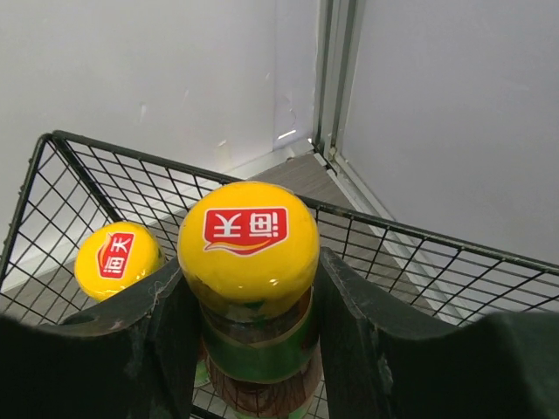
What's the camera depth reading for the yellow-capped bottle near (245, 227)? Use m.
about 0.091 m
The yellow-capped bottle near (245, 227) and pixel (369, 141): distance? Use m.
about 0.368 m
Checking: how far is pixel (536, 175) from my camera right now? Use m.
about 0.262 m
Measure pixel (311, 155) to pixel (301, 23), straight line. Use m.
about 0.158 m
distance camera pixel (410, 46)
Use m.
about 0.314 m
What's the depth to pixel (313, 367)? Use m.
about 0.129 m
